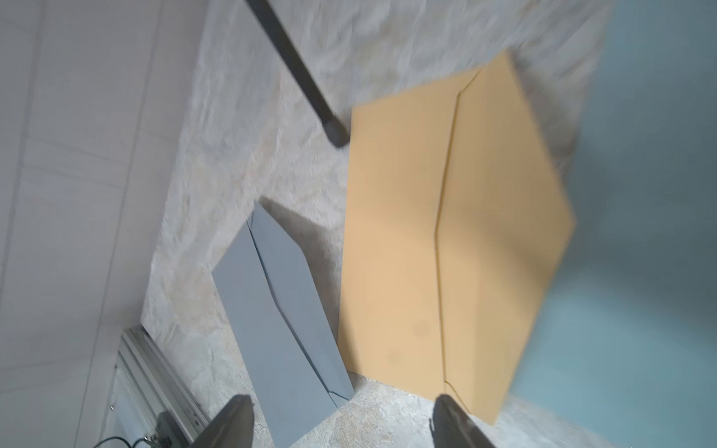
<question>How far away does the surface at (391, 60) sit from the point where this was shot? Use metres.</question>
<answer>0.254 m</answer>
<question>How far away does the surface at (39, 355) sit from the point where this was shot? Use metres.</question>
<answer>0.419 m</answer>
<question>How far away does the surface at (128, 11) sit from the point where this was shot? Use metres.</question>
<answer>0.434 m</answer>
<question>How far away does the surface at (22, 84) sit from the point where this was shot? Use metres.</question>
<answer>0.366 m</answer>
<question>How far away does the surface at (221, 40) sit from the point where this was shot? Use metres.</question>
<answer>0.425 m</answer>
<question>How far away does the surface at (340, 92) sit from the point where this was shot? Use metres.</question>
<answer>0.281 m</answer>
